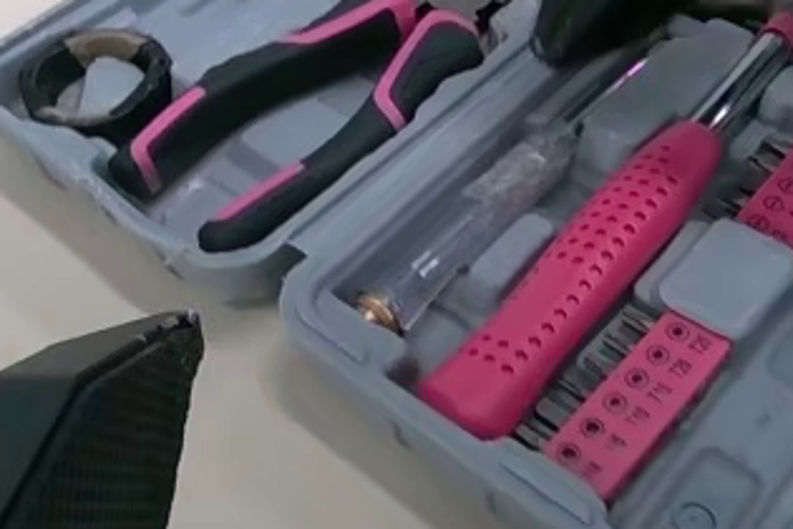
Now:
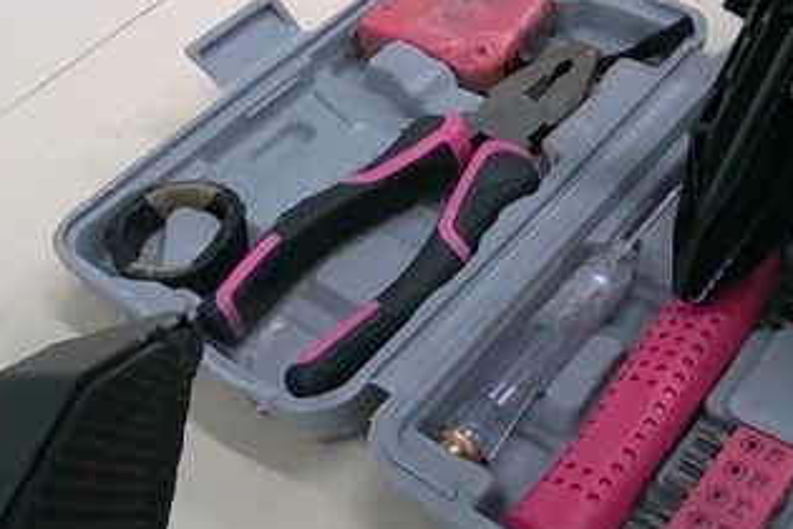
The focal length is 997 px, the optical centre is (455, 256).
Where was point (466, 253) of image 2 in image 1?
[400, 122]
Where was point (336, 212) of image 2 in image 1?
[266, 72]
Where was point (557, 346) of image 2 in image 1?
[486, 222]
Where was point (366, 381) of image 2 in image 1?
[282, 241]
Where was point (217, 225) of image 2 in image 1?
[140, 76]
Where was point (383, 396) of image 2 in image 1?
[299, 258]
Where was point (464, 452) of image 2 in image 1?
[380, 319]
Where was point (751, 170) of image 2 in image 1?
moved
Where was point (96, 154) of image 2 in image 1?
out of view
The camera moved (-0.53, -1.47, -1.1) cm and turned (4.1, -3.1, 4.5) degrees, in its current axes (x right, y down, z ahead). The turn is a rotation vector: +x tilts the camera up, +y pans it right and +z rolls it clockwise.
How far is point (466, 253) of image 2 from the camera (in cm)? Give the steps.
In image 1: (400, 122)
Lens distortion: small
Corrected for the turn = (400, 122) rotated by (-4.1, 3.1, -4.5) degrees = (447, 197)
Shift in y = 197 - 253 = -56 px
Pixels from centre = 197 - 256 = -59 px
Depth = (focal length * move down - pixels from centre * move ahead) / shift = (997 * (-1.47) - (-59) * (-1.1)) / (-56) = (-1465.59 - 64.9) / (-56) = -1530.49 / (-56) = 27.3 cm
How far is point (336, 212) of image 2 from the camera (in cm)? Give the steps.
In image 1: (266, 72)
Lens distortion: small
Corrected for the turn = (266, 72) rotated by (-4.1, 3.1, -4.5) degrees = (312, 159)
Shift in y = 159 - 212 = -53 px
Pixels from centre = 159 - 256 = -97 px
Depth = (focal length * move down - pixels from centre * move ahead) / shift = (997 * (-1.47) - (-97) * (-1.1)) / (-53) = (-1465.59 - 106.7) / (-53) = -1572.29 / (-53) = 29.7 cm
